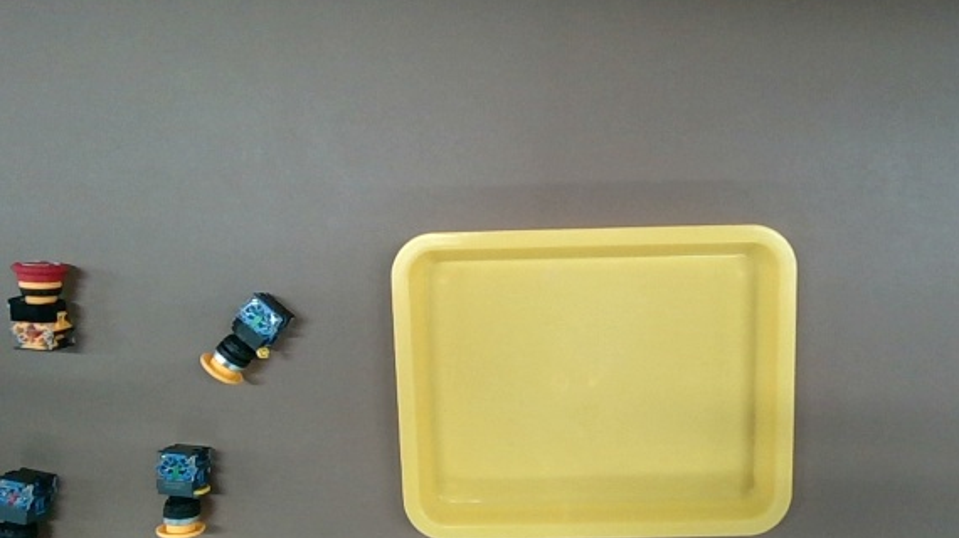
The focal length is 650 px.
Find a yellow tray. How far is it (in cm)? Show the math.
Location: (596, 377)
Edge pixels: (397, 387), (793, 379)
Size in the image = √((793 - 397)² + (387 - 379)²) = 396 px
Real size ≈ 33.3 cm
Depth = focal length × real size / size in the image = 650 × 33.3 / 396 = 54.7 cm
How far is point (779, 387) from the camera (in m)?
0.550
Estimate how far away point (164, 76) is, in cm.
55.3
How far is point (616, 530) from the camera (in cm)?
56.7
